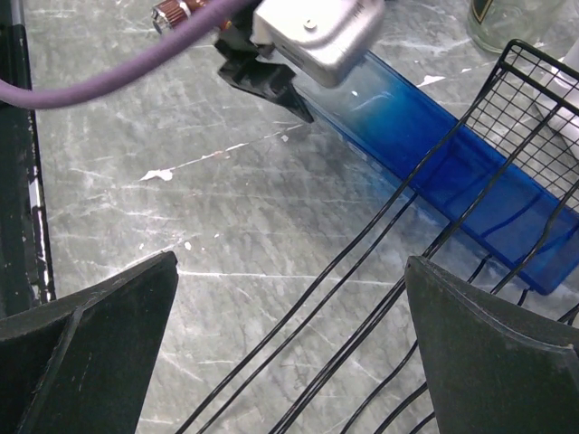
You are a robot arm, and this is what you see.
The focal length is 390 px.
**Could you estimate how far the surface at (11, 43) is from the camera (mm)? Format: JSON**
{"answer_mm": 474}

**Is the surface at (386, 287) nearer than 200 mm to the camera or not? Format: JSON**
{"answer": false}

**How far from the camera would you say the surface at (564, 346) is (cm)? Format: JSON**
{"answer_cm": 6.1}

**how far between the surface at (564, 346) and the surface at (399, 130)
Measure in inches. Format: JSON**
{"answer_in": 10.0}

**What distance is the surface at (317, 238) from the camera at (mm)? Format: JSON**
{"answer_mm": 363}

